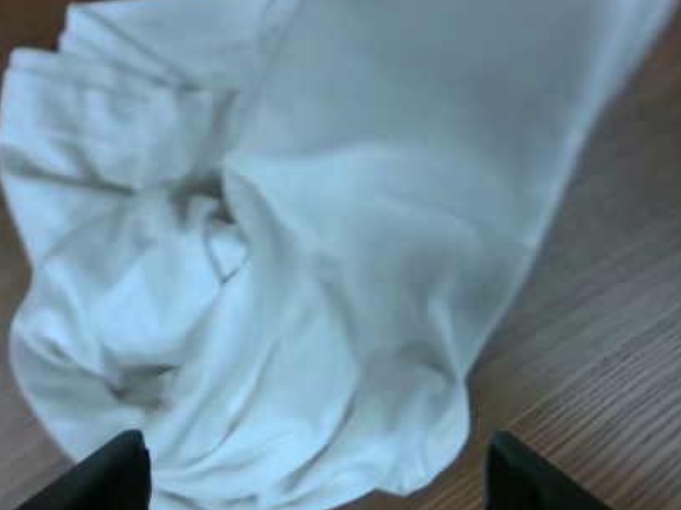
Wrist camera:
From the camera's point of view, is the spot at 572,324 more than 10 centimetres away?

Yes

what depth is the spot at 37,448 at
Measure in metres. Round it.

The spot at 37,448 sits about 0.24 metres away.

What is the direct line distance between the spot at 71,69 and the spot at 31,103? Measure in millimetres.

Around 24 millimetres, point to point.

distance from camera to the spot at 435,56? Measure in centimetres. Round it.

29 centimetres from the camera.

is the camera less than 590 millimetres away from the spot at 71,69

Yes

